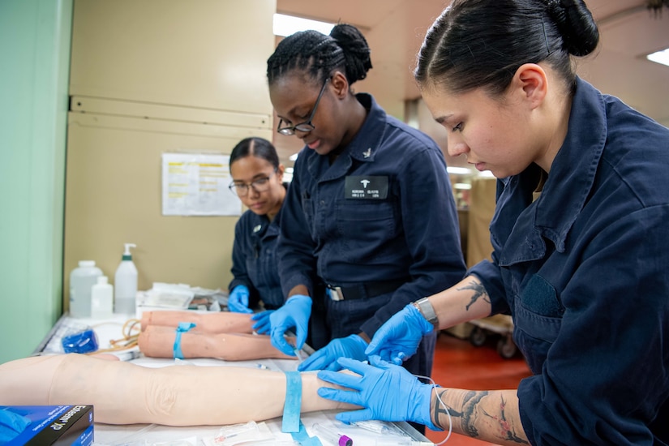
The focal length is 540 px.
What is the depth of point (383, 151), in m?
1.177
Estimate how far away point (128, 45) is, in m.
1.699
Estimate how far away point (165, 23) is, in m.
1.732
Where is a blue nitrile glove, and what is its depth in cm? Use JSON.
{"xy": [379, 392], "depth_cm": 85.9}
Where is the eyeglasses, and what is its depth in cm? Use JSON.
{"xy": [306, 123], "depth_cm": 115.9}
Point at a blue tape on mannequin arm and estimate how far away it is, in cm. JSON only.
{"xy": [292, 402], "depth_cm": 88.6}
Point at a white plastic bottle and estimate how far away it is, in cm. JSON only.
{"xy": [125, 284], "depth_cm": 160.8}
